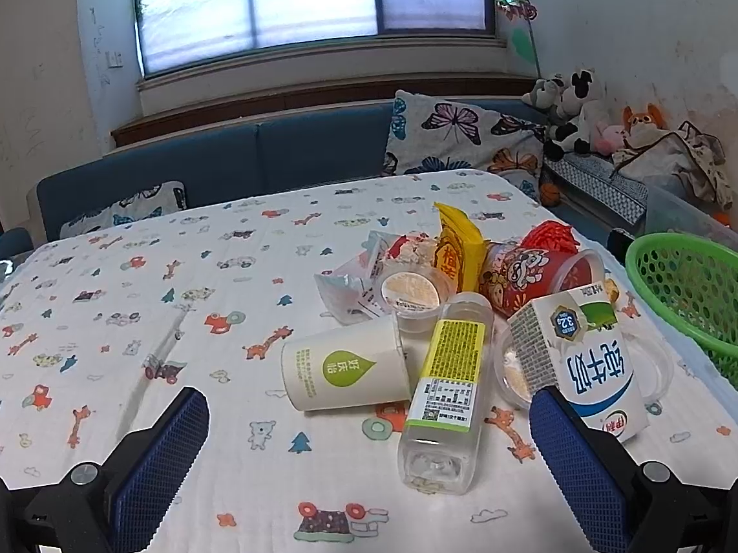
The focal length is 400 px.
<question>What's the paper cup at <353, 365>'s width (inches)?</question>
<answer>Looks like 2.1 inches.</answer>
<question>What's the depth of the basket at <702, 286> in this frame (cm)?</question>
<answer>The camera is 44.9 centimetres from the basket at <702, 286>.</answer>
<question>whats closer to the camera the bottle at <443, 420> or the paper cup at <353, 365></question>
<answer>The bottle, I think.</answer>
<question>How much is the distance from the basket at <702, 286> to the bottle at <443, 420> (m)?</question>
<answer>About 0.538 metres apart.</answer>
